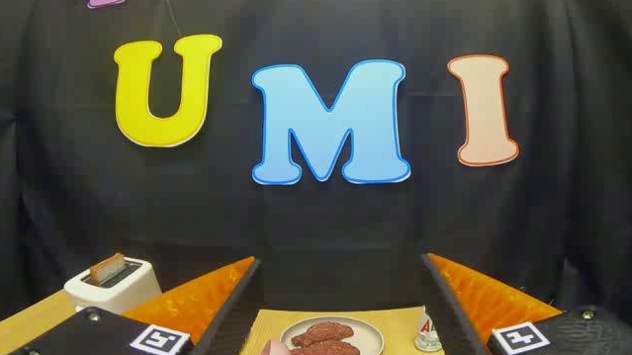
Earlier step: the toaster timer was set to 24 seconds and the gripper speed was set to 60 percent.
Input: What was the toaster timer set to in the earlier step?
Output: 24 seconds
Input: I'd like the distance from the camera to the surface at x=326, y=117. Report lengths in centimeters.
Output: It's roughly 66.9 cm from the lens.
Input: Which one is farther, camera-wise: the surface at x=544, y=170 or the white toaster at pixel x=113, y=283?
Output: The surface at x=544, y=170.
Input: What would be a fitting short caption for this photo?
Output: Gripper facing colorful letters and food
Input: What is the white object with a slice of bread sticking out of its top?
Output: It is a toaster.
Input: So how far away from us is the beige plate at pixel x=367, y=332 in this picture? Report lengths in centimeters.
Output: The camera is 58.6 cm from the beige plate at pixel x=367, y=332.
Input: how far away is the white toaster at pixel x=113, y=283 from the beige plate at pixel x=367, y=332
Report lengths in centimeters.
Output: I'd say 50.6 cm.
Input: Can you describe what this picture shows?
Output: A gripper with two orange fingers reaches over a wooden surface with a toaster, a plate of brown food and a small white container, in front of a black curtain with large colorful letters.
